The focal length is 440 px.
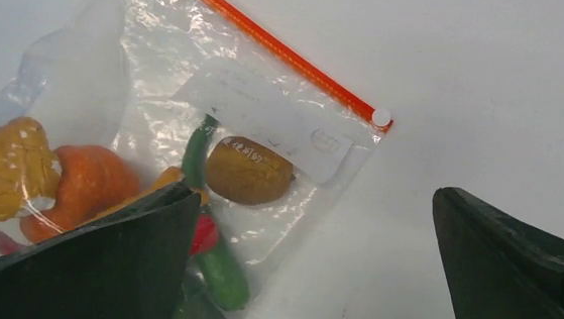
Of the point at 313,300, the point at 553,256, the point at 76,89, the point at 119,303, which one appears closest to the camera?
the point at 553,256

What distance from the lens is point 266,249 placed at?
36.0 centimetres

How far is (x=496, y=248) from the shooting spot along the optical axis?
91mm

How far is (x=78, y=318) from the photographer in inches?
3.27

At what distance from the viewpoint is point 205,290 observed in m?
0.332

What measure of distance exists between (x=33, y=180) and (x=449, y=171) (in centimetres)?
30.9

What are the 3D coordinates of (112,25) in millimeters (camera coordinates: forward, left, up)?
(389, 147, 118)

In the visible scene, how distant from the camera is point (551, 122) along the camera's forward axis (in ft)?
1.203

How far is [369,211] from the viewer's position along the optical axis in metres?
0.362

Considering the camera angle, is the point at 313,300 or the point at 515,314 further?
the point at 313,300

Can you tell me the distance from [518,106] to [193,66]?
0.952 ft

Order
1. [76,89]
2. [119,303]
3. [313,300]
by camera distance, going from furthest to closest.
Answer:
[76,89] > [313,300] > [119,303]

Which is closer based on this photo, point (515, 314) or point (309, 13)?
point (515, 314)

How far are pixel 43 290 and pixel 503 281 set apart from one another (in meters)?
0.086

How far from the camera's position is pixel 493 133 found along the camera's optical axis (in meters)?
0.367

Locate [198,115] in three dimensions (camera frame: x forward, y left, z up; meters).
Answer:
(0.376, 0.070, 0.038)

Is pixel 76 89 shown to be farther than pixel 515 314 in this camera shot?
Yes

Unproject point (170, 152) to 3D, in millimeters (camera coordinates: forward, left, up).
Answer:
(373, 92, 6)

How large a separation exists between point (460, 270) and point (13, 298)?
4.03 inches

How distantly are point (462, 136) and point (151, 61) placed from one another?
0.278m

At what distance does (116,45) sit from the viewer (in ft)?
1.269

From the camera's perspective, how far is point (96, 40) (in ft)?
1.273

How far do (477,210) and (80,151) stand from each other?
0.278 m
